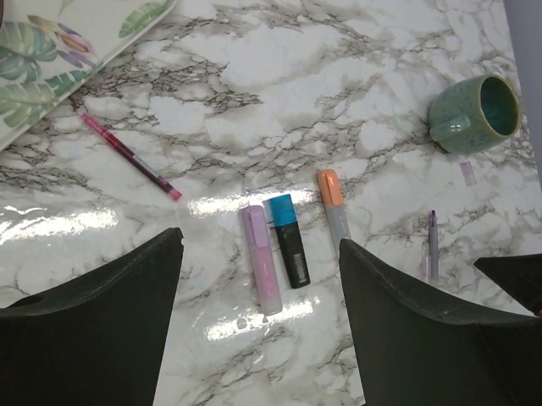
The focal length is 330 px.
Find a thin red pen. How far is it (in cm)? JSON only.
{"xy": [112, 139], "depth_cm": 31.0}
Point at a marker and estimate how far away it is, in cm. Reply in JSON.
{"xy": [286, 227], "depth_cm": 36.5}
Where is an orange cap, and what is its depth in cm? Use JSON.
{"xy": [328, 181], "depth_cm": 39.5}
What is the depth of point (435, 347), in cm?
6.3
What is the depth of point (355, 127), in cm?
44.5
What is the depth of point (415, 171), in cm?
48.2
